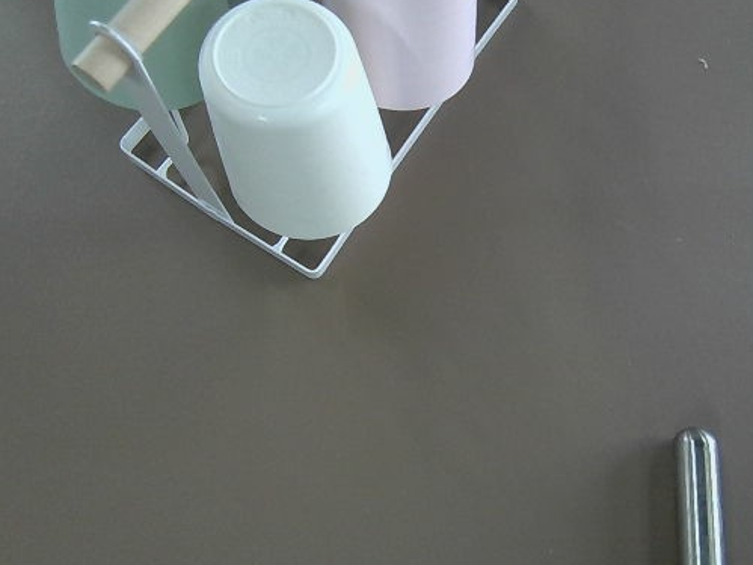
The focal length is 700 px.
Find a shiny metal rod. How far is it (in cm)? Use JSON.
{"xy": [696, 450], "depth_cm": 38.8}
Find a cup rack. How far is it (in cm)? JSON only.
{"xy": [157, 120], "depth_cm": 28.2}
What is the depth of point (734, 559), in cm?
39.3
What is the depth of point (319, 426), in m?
0.383
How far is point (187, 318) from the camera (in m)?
0.387
